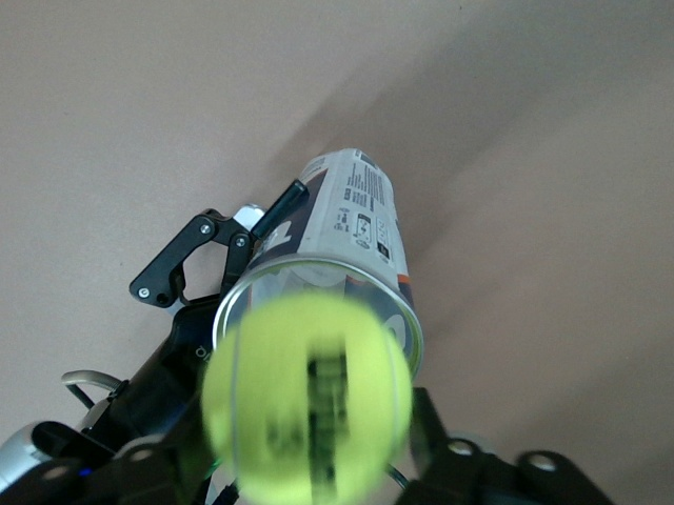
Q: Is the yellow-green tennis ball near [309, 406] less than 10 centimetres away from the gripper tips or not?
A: Yes
